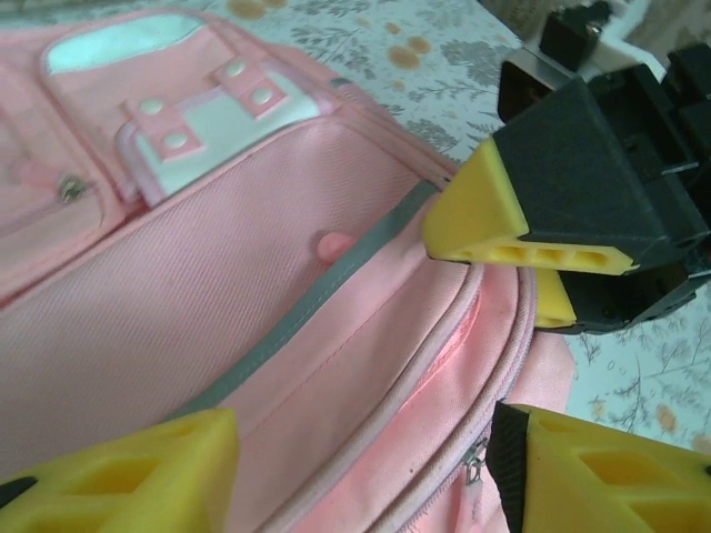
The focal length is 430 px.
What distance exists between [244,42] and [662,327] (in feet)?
1.43

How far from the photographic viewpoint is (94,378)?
0.19 m

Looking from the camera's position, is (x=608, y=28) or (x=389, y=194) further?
(x=389, y=194)

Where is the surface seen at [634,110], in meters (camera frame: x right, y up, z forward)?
(0.086, 0.049, 0.134)

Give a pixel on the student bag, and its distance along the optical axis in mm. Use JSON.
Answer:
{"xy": [223, 279], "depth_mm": 215}

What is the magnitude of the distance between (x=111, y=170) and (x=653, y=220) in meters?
0.25

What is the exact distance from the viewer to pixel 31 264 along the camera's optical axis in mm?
200

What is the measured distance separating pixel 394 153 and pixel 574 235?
14.5 cm

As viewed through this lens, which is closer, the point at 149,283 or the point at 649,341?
the point at 149,283

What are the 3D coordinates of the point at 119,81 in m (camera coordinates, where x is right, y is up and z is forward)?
(-0.147, 0.114, 0.263)

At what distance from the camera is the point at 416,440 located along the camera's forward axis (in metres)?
0.17

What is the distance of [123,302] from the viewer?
20.3 cm

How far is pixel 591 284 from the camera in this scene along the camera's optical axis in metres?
0.19

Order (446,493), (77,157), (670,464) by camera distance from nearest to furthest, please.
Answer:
(670,464)
(446,493)
(77,157)

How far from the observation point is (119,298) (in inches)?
7.99

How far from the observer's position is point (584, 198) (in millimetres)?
119

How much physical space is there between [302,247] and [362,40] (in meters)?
0.37

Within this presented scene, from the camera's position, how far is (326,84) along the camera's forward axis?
27.3cm
